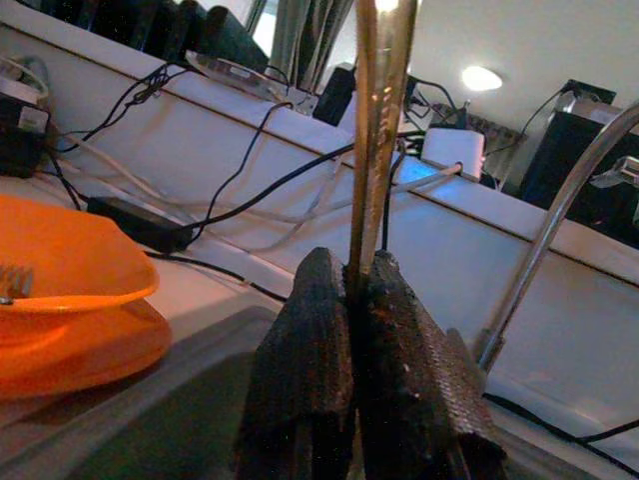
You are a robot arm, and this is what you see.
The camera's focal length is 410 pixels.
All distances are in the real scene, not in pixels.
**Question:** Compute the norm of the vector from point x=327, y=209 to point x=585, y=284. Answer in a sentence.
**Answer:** distance from point x=327, y=209 to point x=585, y=284 is roughly 300 mm

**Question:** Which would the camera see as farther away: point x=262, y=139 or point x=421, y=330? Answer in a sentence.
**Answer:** Of point x=262, y=139 and point x=421, y=330, the one farther from the camera is point x=262, y=139.

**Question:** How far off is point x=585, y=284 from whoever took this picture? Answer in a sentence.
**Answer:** The z-distance from the camera to point x=585, y=284 is 432 mm.

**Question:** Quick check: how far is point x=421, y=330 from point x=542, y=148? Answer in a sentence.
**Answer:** The estimated distance from point x=542, y=148 to point x=421, y=330 is 551 mm.

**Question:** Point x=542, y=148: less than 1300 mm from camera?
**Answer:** yes

